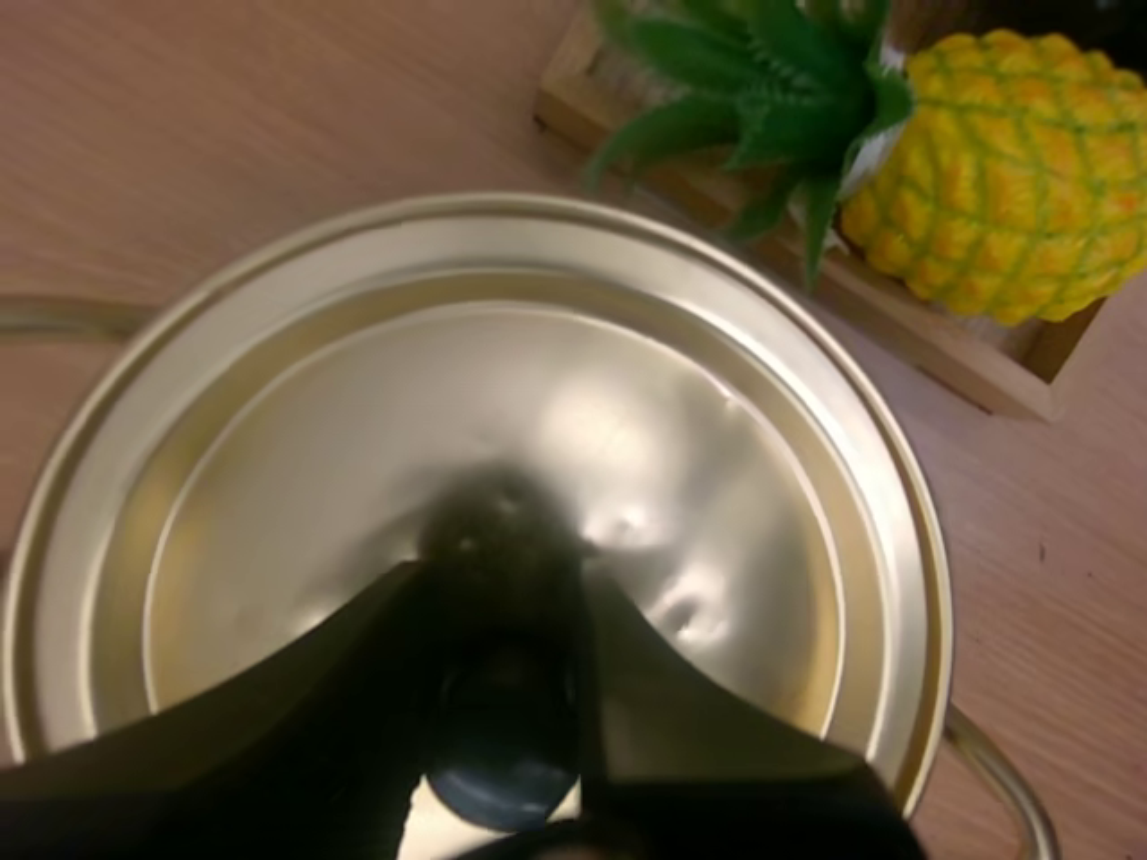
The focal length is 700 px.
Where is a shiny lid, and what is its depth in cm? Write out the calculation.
Location: (540, 396)
Opposite edges: (49, 462), (936, 517)
Size in the image = √((936 − 49)² + (517 − 462)²) = 889 px
Actual size ≈ 16.2 cm
Depth = focal length × actual size ÷ size in the image = 700 × 16.2 ÷ 889 = 12.8 cm
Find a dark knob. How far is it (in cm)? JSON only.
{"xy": [504, 762], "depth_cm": 10.7}
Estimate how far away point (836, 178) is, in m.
0.147
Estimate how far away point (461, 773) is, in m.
0.108
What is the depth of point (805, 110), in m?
0.136
